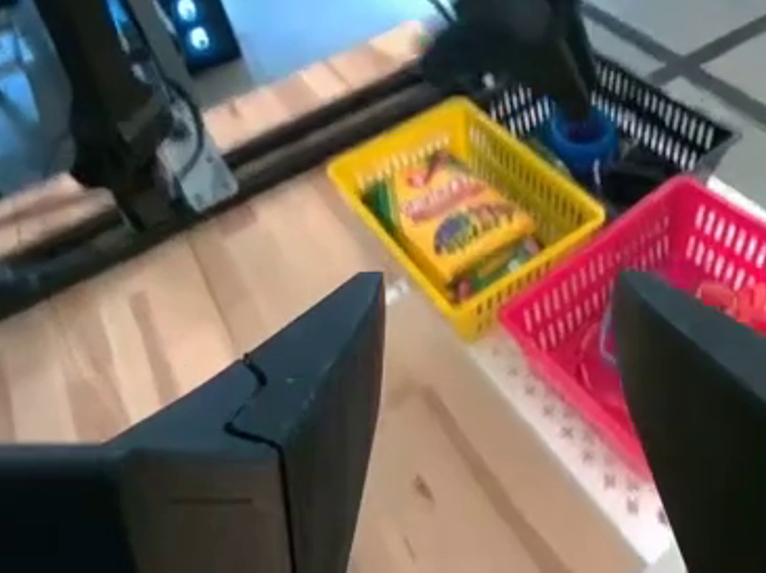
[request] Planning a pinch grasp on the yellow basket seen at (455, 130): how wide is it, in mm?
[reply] Roughly 108 millimetres
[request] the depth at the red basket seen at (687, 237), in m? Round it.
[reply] Roughly 0.42 metres
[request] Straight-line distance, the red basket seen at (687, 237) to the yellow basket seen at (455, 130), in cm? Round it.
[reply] Roughly 17 centimetres
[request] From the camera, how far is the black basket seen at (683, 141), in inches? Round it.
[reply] Roughly 18 inches
